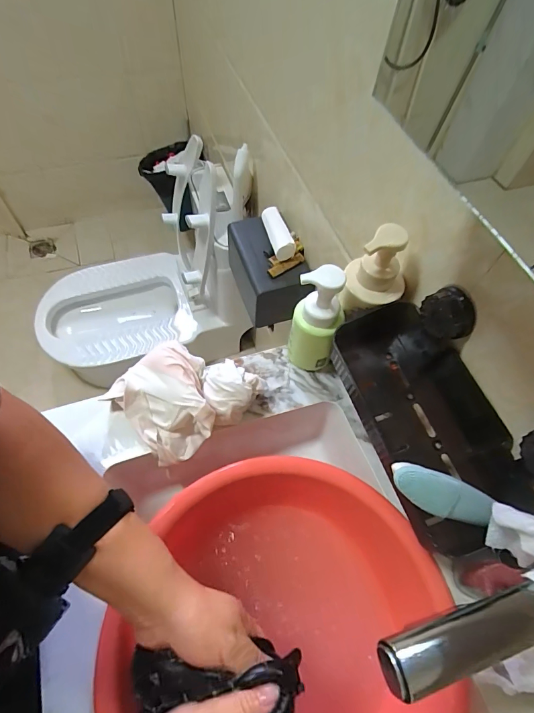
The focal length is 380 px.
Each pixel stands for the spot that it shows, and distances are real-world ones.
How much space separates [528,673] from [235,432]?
401 mm

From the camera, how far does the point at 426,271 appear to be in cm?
42.4

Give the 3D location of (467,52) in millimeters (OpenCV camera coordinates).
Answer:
(852, -1287, 1592)

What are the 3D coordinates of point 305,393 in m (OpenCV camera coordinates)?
(0.054, 0.051, 0.528)

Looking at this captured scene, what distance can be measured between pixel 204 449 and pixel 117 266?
1089 mm

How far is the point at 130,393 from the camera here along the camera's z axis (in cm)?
47.6

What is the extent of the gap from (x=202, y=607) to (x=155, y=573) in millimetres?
48

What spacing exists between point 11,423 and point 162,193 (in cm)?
158.6

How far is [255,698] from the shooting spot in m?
0.29

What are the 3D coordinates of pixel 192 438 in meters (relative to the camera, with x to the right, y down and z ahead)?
(-0.096, 0.106, 0.484)

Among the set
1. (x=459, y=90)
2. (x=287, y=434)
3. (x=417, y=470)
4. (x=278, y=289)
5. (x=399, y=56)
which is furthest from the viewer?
(x=459, y=90)

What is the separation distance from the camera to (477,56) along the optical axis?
1.63 m

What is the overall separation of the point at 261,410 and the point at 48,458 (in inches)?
10.69

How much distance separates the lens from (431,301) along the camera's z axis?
40.0 cm

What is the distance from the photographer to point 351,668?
0.43 m

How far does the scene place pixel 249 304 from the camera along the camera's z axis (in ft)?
2.90

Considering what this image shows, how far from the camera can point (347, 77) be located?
525 millimetres

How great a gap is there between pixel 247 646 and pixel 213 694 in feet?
0.13

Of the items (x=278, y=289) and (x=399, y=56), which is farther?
(x=399, y=56)

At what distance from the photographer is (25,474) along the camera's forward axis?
28.1cm

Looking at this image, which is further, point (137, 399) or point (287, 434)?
point (287, 434)

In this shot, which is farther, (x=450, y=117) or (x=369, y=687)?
(x=450, y=117)

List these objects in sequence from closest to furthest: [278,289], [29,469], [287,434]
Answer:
[29,469]
[287,434]
[278,289]
